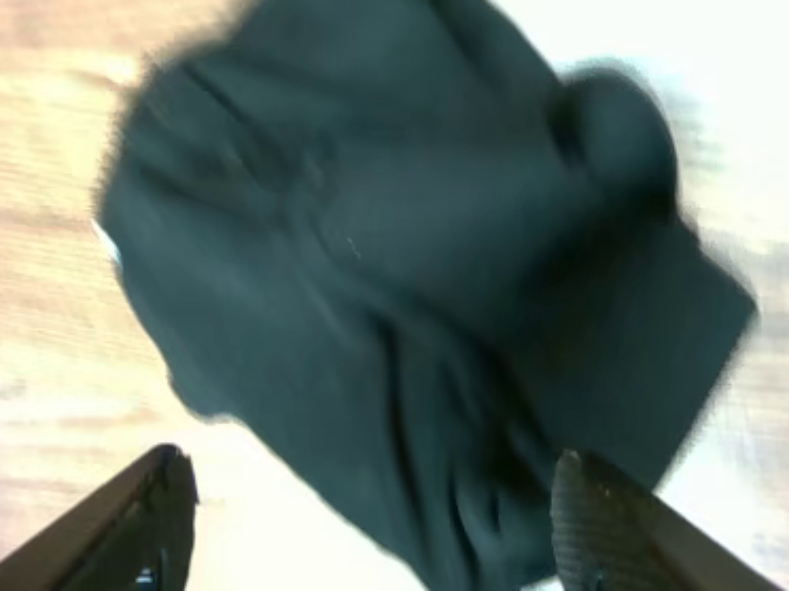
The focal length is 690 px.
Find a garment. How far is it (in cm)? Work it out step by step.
Position in the image: (427, 291)
Edges: (172, 61), (677, 448)
Apparent size = sqrt((677 - 172)^2 + (448 - 61)^2) = 636 px
Real size ≈ 23.8 cm
Distance from the camera = focal length * real size / apparent size = 690 * 23.8 / 636 = 25.8 cm
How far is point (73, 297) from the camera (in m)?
0.329
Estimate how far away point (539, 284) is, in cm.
24.1
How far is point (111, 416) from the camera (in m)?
0.336
